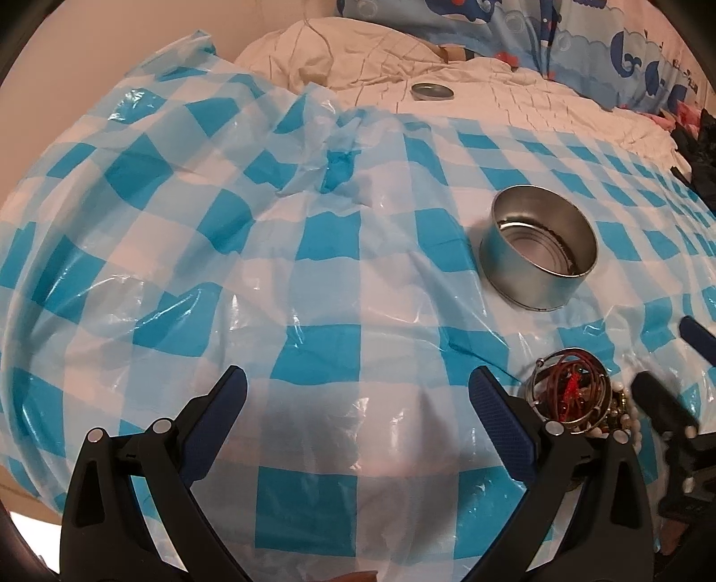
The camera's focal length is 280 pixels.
Input: Point (274, 496) — depth? I need it in cm. No need to be exact. Just the number.
Output: 12
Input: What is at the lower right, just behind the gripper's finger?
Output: It is a small pile of bangles and beads, with some red strands.
Input: Could you estimate how far point (261, 103) is from the camera? I need it in cm. No need to be exact. Just the number.
Output: 29
Input: whether point (404, 130) is farther from the viewer than the plastic sheet located at (224, 224)
Output: yes
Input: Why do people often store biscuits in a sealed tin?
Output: A sealed tin keeps out moist air, so the biscuits stay crisp for longer.
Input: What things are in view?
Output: A blue and white checked plastic sheet, an empty metal tin, a round metal lid, a pile of bangles and beads, cream fabric, a patterned blue cloth and black gripper parts.
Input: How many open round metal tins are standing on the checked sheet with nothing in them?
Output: Just one.
